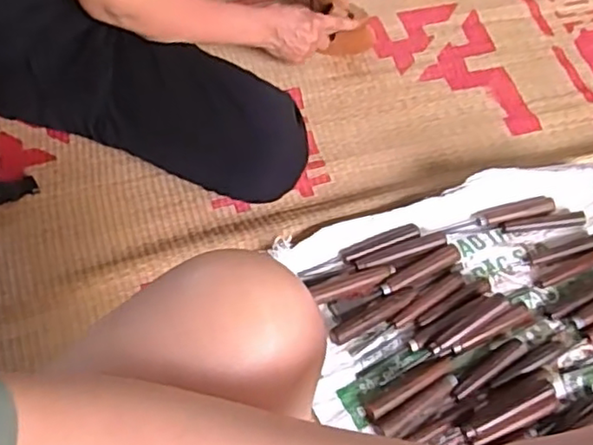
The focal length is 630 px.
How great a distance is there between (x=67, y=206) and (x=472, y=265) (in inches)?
20.72

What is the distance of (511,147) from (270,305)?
667 millimetres

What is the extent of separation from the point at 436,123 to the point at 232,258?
632mm

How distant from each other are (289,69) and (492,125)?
0.31 metres

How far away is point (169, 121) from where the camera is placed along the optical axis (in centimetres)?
80.9

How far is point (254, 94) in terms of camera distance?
0.80 meters

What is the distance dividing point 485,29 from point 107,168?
65.0 centimetres

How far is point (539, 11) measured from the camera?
3.596ft

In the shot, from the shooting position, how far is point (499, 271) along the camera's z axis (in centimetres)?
79.9

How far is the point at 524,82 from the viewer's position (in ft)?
3.26

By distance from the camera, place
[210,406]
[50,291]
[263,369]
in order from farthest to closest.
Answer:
[50,291]
[263,369]
[210,406]

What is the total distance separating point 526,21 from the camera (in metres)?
1.08

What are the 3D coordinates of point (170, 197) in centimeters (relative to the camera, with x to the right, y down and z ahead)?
(-16.8, -3.2, 83.1)

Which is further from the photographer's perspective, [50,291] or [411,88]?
[411,88]

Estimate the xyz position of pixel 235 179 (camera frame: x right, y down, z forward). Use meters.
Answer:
(-0.080, -0.054, 0.816)

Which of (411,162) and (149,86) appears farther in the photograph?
(411,162)

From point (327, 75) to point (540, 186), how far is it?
0.35m

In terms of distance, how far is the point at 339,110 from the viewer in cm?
94.3

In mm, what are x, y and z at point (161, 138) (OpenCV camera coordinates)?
(-175, -108, 815)

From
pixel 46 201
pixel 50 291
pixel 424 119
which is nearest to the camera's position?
pixel 50 291

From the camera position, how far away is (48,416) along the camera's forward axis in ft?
0.91

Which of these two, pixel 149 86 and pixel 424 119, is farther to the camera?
pixel 424 119

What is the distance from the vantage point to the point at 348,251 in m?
0.80
